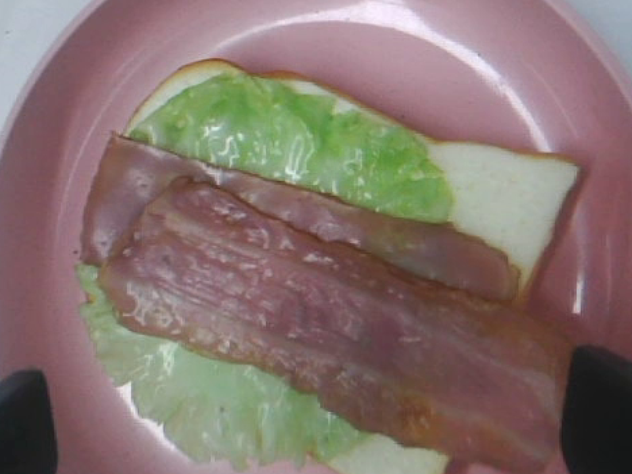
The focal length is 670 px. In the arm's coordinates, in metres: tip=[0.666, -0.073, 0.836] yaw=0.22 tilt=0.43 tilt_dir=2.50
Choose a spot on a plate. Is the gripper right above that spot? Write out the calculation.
Plate: pixel (423, 26)
Spot straight below the gripper: (359, 336)
Offset right in the picture ≈ 0.012 m
Offset up in the picture ≈ 0.093 m
Picture right, in the arm's axes = (cos(yaw), sin(yaw)) = (cos(0.22), sin(0.22)) = (0.976, 0.218)
Picture up, in the arm's axes = (-sin(yaw), cos(yaw)) = (-0.218, 0.976)
Move = offset right × picture right + offset up × picture up = 0.012 × (0.976, 0.218) + 0.093 × (-0.218, 0.976) = (-0.009, 0.093) m
Target = tip + move = (0.666, -0.073) + (-0.009, 0.093) = (0.657, 0.020) m
Length of the move = √((-0.009)² + 0.093²) = 0.093 m
Lined up (within 0.02 m)? 0.093 ≥ 0.02, so no
